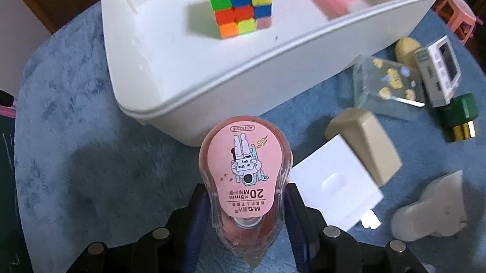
Comparing the pink correction tape seen at (244, 156) and the white bin, the smaller distance from the camera belongs to the pink correction tape.
distance from the pink correction tape seen at (244, 156) to the white bin seen at (177, 78) is roughly 5.4 in
In reality, the pink correction tape seen at (244, 156) is 1.5 in wide.
